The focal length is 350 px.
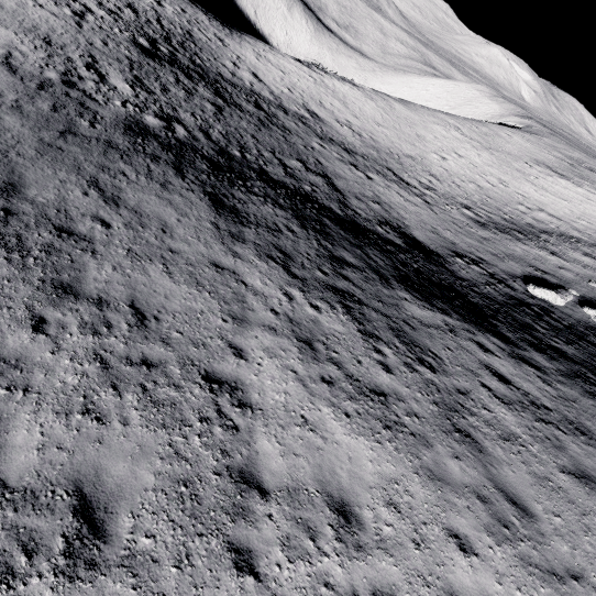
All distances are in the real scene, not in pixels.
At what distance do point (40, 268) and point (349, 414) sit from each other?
7937 mm

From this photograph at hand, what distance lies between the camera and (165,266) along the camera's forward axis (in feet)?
32.1

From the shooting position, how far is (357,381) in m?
9.08

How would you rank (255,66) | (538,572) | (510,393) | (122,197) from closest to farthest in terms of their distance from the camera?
(538,572) < (510,393) < (122,197) < (255,66)

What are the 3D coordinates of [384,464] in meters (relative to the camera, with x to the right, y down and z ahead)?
(1.81, 3.49, 7.45)

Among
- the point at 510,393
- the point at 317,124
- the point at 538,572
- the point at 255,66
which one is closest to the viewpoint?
the point at 538,572

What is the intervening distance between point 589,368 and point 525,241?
15065mm

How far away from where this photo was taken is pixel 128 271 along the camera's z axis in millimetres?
9139

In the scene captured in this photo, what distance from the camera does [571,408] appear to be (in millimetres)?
10831

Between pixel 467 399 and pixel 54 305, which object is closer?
pixel 54 305

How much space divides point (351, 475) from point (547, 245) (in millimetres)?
26216

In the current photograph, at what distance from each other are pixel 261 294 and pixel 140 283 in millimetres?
3332

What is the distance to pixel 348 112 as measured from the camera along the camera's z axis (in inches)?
1422

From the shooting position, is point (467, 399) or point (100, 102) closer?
point (467, 399)

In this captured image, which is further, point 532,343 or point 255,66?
point 255,66

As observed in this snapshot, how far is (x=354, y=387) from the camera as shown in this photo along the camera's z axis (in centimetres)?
887

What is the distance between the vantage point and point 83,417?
20.3ft

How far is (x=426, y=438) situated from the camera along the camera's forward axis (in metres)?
8.34

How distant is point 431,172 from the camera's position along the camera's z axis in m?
32.8

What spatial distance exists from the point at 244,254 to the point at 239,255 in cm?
24

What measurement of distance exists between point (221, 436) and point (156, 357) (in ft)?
7.31

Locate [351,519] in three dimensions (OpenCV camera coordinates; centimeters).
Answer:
(96, 402, 644)

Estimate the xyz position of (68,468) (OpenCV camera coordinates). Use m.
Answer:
(-3.65, 2.71, 5.57)
